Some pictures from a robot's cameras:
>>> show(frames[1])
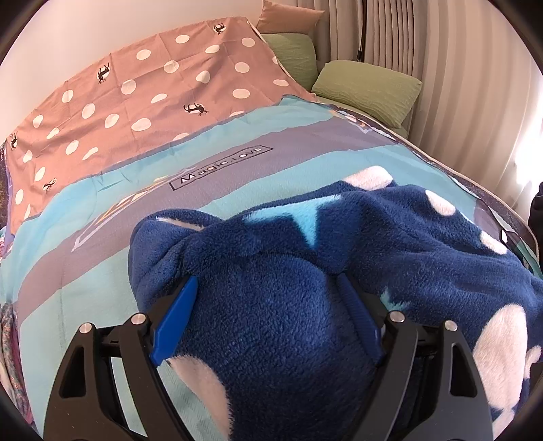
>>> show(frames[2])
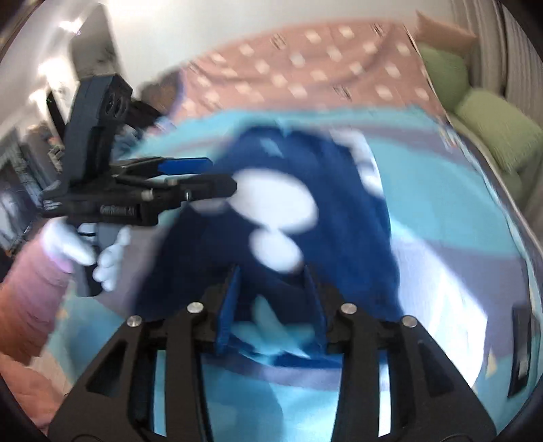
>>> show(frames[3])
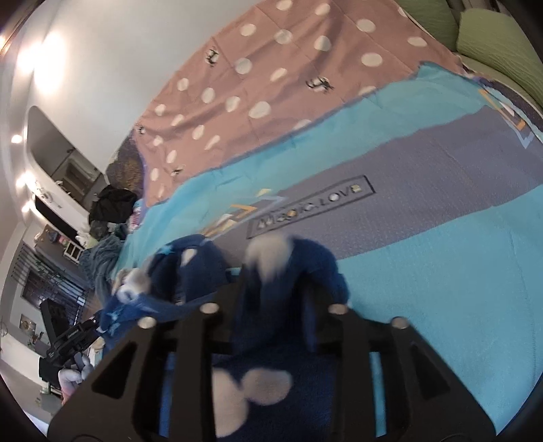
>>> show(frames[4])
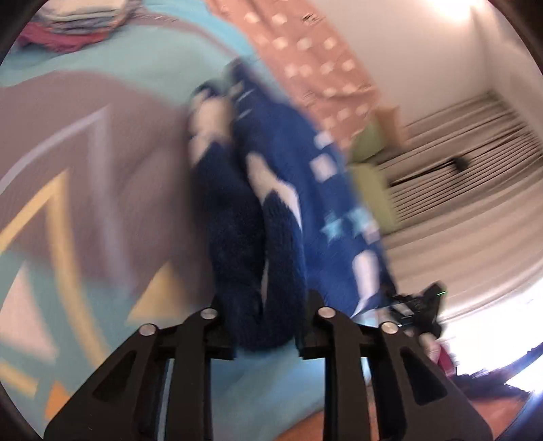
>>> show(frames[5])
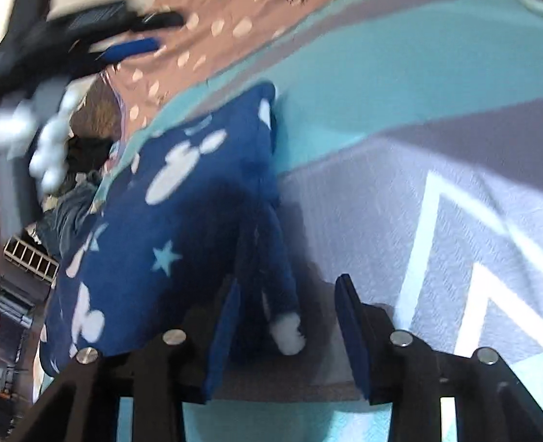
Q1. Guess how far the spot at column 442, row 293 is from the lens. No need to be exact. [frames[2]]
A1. 15 centimetres

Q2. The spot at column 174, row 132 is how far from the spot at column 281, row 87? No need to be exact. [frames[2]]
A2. 53 centimetres

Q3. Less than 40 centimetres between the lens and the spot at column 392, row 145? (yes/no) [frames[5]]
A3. yes

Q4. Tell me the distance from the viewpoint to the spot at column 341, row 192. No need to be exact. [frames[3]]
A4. 23 centimetres

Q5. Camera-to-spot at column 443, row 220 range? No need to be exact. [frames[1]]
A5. 11 centimetres

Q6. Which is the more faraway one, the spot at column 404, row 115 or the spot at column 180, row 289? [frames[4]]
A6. the spot at column 404, row 115

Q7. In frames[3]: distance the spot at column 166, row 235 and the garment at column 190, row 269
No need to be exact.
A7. 38 centimetres

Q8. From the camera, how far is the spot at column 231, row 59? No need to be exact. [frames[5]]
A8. 78 centimetres

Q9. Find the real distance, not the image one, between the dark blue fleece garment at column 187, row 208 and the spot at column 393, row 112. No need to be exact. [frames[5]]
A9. 17 centimetres

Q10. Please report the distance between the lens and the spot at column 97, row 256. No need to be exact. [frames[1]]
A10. 18 centimetres

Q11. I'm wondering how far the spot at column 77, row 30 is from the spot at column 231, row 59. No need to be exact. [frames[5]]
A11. 76 centimetres

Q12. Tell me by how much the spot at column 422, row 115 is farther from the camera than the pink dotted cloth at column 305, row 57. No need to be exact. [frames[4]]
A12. 44 centimetres

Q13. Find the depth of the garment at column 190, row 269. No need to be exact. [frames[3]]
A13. 23 centimetres

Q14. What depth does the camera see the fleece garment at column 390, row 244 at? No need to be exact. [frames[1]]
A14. 11 centimetres

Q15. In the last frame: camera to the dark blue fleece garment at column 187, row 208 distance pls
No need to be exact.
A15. 20 centimetres

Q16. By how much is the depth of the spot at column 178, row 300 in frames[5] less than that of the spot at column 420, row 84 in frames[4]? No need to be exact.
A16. 89 centimetres

